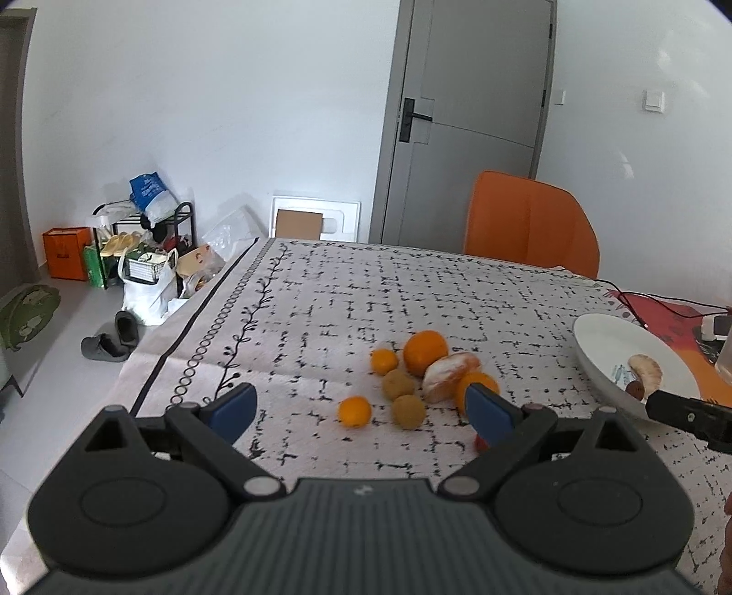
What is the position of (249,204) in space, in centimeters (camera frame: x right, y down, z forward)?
(-61.6, -54.9, 171.5)

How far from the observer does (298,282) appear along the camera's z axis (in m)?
0.443

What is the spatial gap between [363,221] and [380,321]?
148.2 centimetres

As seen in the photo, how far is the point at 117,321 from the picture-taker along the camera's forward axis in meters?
1.339

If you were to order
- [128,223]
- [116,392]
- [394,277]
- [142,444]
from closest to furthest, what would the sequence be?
[142,444], [116,392], [394,277], [128,223]

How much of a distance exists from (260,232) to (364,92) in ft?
2.916

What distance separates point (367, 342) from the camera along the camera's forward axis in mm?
338

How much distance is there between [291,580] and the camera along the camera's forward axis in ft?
0.119

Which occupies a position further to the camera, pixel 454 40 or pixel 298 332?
pixel 454 40

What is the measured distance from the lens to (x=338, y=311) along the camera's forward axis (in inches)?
15.22

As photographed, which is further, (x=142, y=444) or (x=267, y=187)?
(x=267, y=187)

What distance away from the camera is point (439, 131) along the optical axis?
1548 millimetres

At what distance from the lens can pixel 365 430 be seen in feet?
0.811

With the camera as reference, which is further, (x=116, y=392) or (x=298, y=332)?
(x=298, y=332)

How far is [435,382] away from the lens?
0.269 m

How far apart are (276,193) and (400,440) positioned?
5.518 feet

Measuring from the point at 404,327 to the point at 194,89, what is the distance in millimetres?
1810

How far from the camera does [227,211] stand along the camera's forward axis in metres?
1.725

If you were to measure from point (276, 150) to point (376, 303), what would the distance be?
149.2cm

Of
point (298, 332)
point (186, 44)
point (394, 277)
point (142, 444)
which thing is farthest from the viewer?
point (186, 44)

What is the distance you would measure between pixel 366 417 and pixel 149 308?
158.6 cm

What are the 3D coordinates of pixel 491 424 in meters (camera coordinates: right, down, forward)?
(0.047, 0.043, 0.113)

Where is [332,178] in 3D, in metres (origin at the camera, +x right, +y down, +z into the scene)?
(-0.158, -0.658, 1.669)
